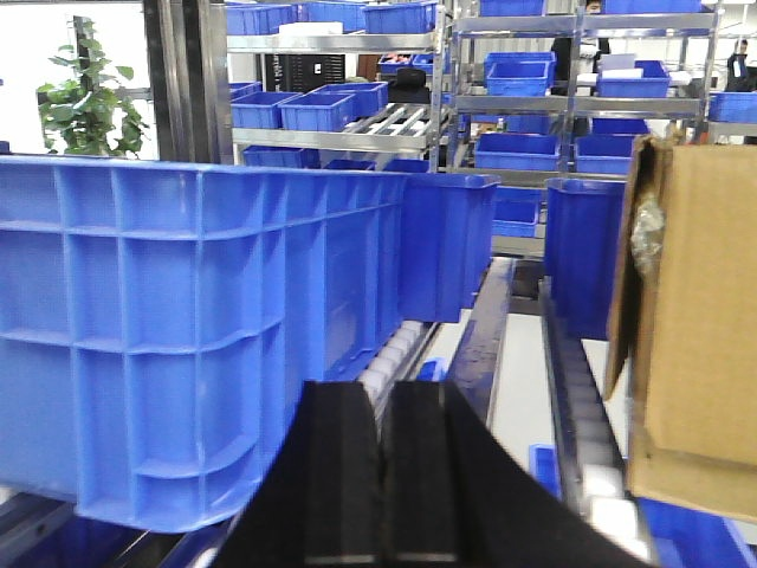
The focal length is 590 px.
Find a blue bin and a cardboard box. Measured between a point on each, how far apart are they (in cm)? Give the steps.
Blue bin: at (584, 207), depth ≈ 60.9 cm
Cardboard box: at (681, 318), depth ≈ 30.2 cm
Offset in the image plane ≈ 10.3 cm
Depth offset = 60.9 − 30.2 = 30.7 cm
Total distance = √(offset in the image plane² + depth offset²) = √(10.3² + 30.7²) = 32.4 cm
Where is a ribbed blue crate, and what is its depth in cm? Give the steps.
Location: (314, 111)
Edges: (282, 111), (354, 111)
Size in the image = 354 − 282 = 72 px
Actual size ≈ 36.3 cm
Distance = focal length × actual size / size in the image = 590 × 36.3 / 72 = 297.5 cm
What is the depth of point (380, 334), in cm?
55.3
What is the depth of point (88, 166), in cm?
24.3
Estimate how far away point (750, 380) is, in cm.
29.6
